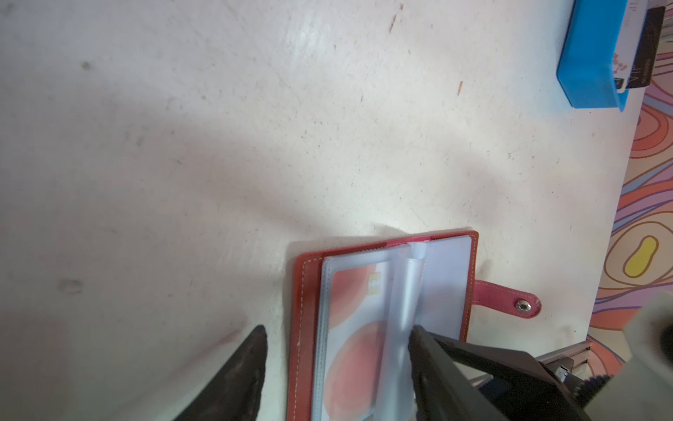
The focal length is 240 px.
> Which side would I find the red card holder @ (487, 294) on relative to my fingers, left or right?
right
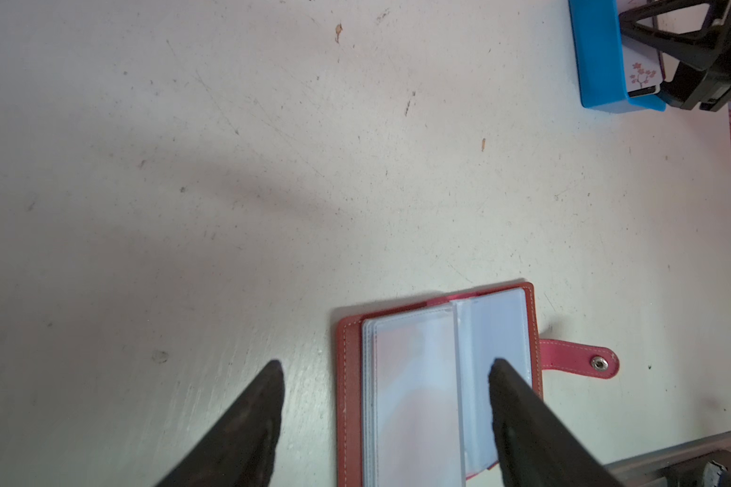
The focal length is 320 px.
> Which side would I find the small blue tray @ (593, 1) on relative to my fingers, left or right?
right
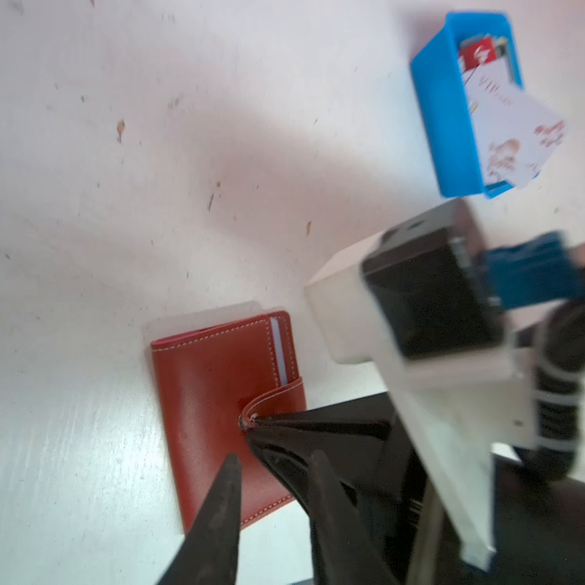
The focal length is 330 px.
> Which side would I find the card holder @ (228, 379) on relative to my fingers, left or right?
left
